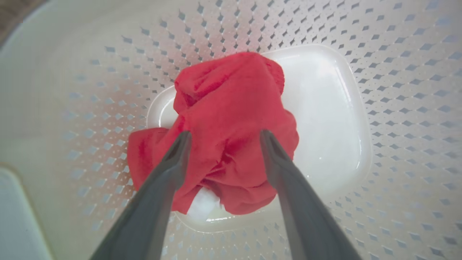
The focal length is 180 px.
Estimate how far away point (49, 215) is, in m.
0.095
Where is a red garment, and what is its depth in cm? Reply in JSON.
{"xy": [230, 87], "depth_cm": 13.9}
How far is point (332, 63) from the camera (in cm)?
21.6
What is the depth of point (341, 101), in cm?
22.4
